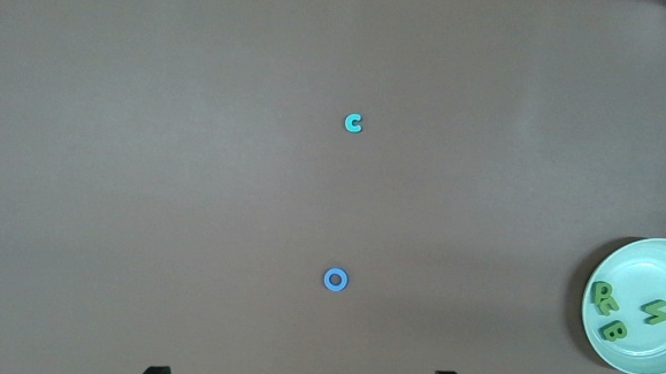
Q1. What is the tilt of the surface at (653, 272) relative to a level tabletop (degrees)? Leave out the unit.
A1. 3

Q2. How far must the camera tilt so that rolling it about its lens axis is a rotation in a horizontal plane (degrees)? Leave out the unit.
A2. 1

